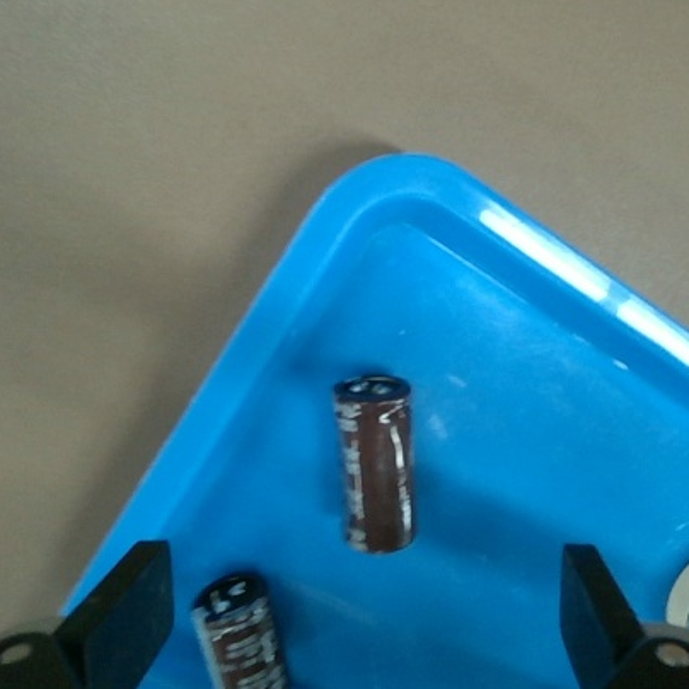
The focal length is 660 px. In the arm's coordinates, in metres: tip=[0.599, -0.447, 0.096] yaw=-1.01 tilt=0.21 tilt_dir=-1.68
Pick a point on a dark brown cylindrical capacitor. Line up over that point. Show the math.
Dark brown cylindrical capacitor: pixel (370, 403)
Going straight down, the gripper lands at: (343, 458)
Offset right in the image ≈ 0.011 m
Offset up in the image ≈ 0.021 m
Image right, in the arm's axes = (cos(yaw), sin(yaw)) = (cos(-1.01), sin(-1.01)) = (0.532, -0.847)
Image up, in the arm's axes = (-sin(yaw), cos(yaw)) = (0.847, 0.532)
Move = offset right * image right + offset up * image up = 0.011 * (0.532, -0.847) + 0.021 * (0.847, 0.532) = (0.024, 0.002) m
Target = tip + move = (0.599, -0.447) + (0.024, 0.002) = (0.623, -0.445) m
Distance to move = sqrt(0.024^2 + 0.002^2) = 0.024 m
Lined up to begin with (within 0.02 m)? 0.024 >= 0.02, so no
